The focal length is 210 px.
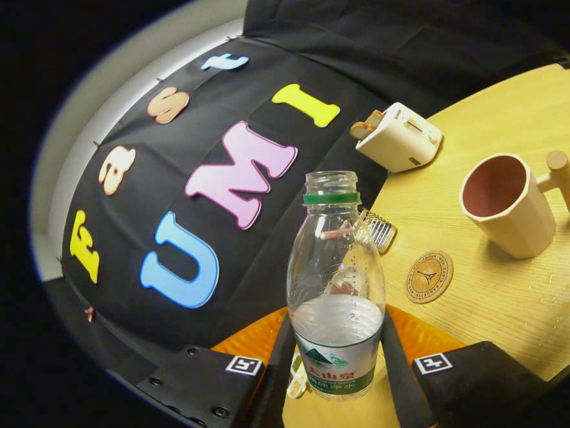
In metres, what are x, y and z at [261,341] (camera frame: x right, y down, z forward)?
(-0.018, 0.077, 0.096)

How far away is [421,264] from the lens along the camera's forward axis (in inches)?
11.32

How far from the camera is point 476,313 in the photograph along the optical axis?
0.472ft

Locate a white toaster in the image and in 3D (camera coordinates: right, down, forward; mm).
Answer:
(398,138), at (251, -209, 411)

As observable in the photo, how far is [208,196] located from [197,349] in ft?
2.190

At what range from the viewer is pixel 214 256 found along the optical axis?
657 millimetres

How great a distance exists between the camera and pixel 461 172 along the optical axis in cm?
31.8

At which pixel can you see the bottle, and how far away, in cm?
(335, 284), 9.8 cm

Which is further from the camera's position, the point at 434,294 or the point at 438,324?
the point at 434,294

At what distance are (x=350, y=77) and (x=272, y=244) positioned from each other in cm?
101.8

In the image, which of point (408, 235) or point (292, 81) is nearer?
point (408, 235)

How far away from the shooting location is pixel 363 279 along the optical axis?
98 mm

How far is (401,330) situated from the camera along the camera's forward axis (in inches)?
3.44

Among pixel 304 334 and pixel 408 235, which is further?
pixel 408 235

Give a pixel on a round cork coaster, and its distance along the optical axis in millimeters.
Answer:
(430, 277), 250 millimeters

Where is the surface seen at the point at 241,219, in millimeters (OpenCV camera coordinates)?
(-144, 19, 678)

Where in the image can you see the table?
[536, 291]

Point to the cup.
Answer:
[509, 203]

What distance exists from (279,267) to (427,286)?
0.473 m

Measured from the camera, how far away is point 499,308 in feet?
0.383

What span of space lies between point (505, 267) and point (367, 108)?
93.6 cm

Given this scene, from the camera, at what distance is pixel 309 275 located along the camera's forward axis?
10.5 cm

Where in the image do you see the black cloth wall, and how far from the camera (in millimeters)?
(181,174), 714 millimeters
